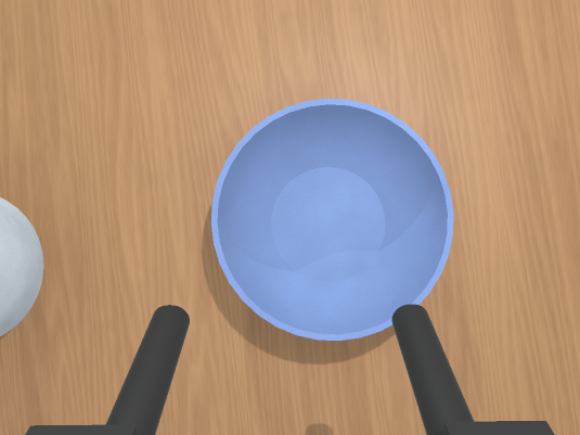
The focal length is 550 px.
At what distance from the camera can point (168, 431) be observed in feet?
0.948

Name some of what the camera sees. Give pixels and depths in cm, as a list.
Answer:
- bowl (332, 219): 29.6 cm

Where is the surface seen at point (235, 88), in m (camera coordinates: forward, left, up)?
(0.307, 0.030, 0.072)

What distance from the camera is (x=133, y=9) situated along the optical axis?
0.311m

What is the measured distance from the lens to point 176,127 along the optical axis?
30.5 cm

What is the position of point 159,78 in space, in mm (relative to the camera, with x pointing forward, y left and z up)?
(307, 72, 77)

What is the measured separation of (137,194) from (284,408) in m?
0.141

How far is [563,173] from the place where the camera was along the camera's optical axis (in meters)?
0.303

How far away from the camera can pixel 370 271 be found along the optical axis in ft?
0.955

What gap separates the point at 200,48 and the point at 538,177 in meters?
0.202

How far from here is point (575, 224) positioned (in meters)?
0.300

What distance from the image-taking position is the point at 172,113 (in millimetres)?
305

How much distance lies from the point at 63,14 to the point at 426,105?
20.8 centimetres

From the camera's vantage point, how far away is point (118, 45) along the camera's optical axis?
0.309m

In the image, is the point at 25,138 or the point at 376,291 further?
the point at 25,138

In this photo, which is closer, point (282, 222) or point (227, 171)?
point (227, 171)

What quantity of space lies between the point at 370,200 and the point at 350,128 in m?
0.041
